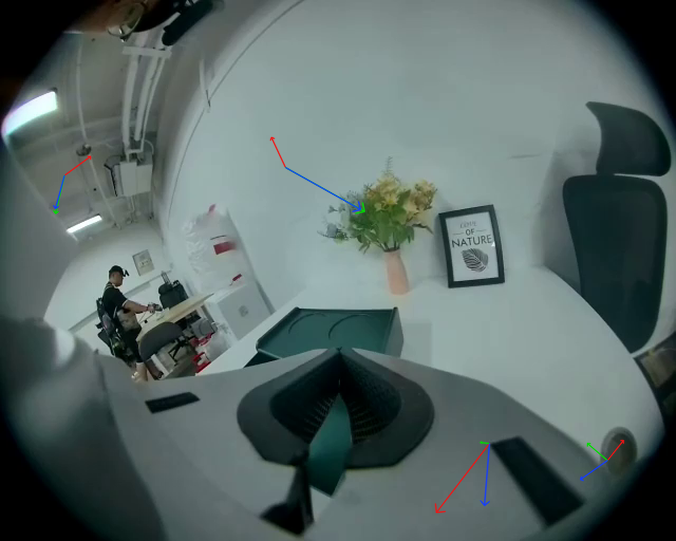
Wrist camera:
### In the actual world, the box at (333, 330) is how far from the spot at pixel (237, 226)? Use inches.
35.5 inches

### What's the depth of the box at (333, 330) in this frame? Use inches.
10.6 inches

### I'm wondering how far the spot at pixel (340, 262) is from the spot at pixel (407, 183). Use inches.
13.7 inches

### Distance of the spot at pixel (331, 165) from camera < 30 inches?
yes

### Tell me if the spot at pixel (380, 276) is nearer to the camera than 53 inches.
yes

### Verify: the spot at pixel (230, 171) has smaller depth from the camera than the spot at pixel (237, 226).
yes

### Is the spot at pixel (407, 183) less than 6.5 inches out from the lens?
no

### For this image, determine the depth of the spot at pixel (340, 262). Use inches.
23.6 inches

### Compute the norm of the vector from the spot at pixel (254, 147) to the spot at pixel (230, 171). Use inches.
9.7 inches

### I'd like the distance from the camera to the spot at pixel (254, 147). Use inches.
22.7 inches

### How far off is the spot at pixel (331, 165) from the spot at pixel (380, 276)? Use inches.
16.1 inches

